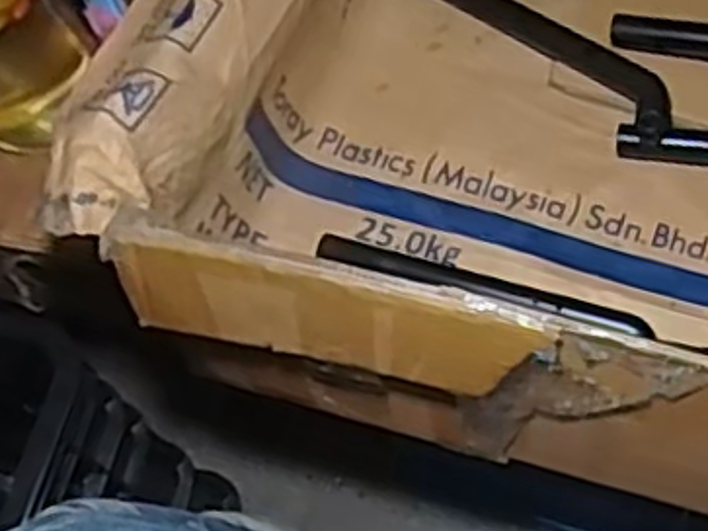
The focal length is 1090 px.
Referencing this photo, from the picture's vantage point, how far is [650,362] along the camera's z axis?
555 millimetres

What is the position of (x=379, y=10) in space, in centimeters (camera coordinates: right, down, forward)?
(2.4, -18.3, 83.4)

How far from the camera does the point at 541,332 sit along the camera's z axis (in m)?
0.570

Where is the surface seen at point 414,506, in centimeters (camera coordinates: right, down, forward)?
(5.1, 20.0, 90.5)

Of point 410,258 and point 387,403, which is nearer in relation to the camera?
point 387,403

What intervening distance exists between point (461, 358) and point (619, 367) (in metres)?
0.086

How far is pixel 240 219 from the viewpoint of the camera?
2.501ft

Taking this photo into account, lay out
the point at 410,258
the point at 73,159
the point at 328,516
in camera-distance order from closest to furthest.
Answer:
the point at 73,159, the point at 410,258, the point at 328,516

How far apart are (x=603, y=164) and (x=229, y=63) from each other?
9.94 inches

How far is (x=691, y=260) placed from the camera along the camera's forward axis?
717mm

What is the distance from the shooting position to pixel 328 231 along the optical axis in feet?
2.499

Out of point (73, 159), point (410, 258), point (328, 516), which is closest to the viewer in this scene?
point (73, 159)

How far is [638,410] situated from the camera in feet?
1.922

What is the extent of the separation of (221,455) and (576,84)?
430mm

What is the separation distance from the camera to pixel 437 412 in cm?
66.1

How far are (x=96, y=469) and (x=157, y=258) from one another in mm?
161

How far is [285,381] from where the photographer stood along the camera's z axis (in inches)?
27.49

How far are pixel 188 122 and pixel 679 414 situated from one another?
13.22 inches

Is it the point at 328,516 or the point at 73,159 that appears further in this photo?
the point at 328,516

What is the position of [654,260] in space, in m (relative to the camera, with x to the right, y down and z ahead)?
(0.204, -0.005, 0.724)

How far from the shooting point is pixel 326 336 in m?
0.627

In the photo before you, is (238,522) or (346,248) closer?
(238,522)

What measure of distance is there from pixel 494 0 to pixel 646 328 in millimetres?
279
